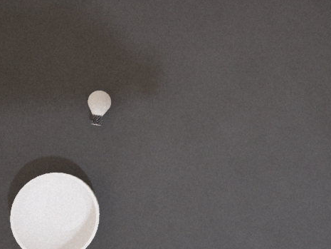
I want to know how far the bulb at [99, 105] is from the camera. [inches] 12.5 inches or so.
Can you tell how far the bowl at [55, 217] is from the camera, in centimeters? Looks like 33.3 centimeters.
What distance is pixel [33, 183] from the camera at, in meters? It's 0.311 meters away.
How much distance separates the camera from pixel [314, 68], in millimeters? I'd estimate 341 millimeters.
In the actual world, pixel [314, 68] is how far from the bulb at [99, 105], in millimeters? About 265 millimeters.
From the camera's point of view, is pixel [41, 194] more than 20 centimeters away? yep
